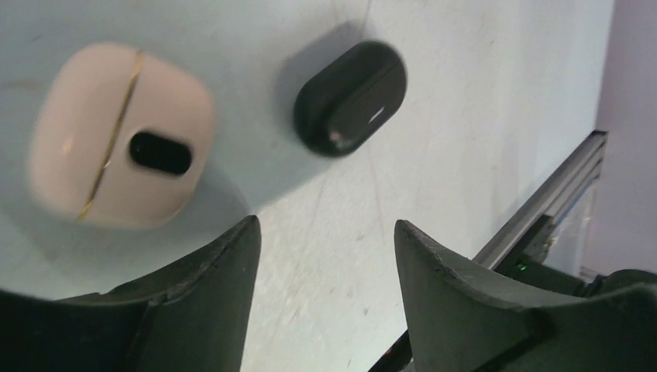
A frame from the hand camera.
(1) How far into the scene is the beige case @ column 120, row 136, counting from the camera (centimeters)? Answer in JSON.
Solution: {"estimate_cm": 9.1}
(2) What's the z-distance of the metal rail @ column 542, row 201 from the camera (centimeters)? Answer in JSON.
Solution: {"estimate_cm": 40.7}
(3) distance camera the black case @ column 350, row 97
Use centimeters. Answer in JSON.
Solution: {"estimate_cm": 14.2}
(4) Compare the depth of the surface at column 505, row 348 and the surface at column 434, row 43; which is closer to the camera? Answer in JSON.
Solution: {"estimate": "surface at column 505, row 348"}
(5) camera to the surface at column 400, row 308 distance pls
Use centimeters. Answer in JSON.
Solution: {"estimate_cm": 25.6}
